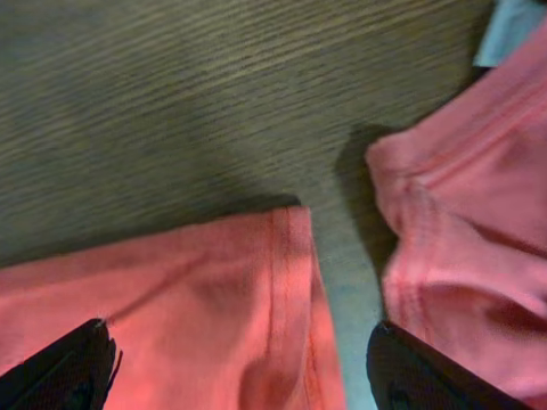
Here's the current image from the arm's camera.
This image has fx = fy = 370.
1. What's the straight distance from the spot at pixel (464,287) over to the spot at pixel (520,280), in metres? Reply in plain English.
They're about 0.016 m apart.
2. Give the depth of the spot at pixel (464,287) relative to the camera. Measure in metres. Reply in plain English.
The depth is 0.133 m.
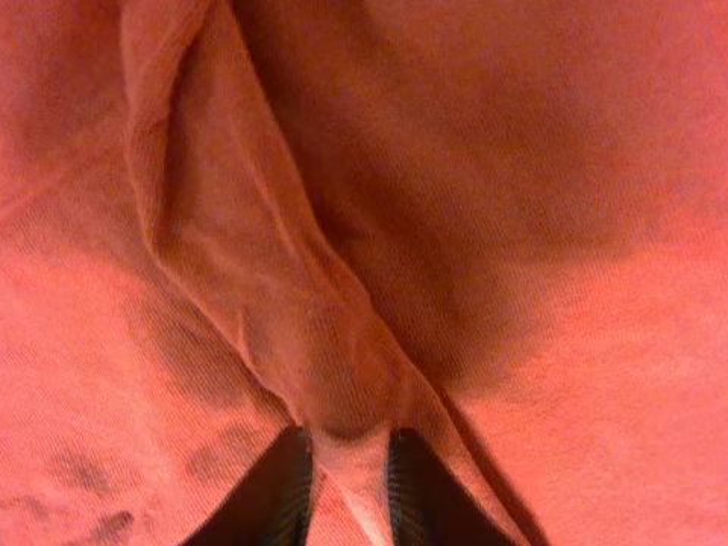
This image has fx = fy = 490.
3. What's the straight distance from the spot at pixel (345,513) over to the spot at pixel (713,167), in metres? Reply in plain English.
They're about 0.106 m apart.
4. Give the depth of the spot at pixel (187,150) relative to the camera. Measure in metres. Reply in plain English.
The depth is 0.088 m.
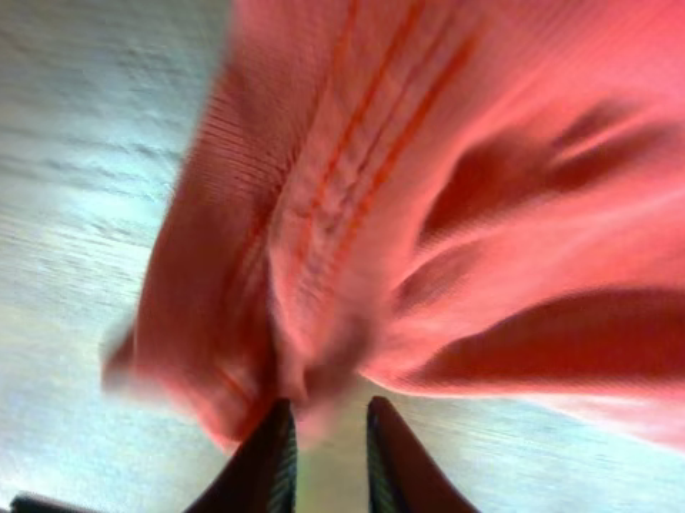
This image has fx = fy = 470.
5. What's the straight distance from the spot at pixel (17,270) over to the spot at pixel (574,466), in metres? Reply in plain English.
They're about 0.179 m apart.
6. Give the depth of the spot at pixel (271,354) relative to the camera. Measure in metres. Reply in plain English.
The depth is 0.118 m.
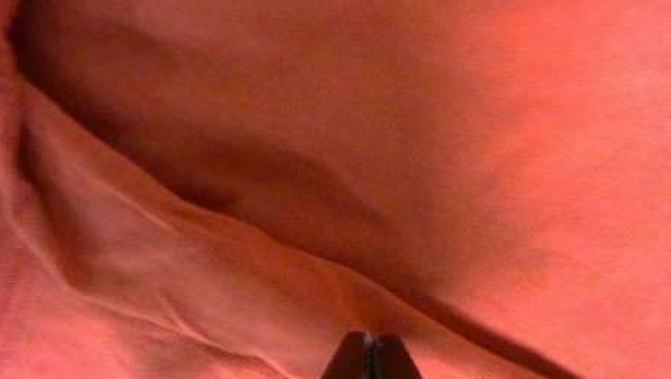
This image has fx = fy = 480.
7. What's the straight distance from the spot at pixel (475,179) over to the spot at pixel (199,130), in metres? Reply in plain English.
They're about 0.066 m apart.
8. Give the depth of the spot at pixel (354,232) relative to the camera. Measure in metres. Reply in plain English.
The depth is 0.113 m.
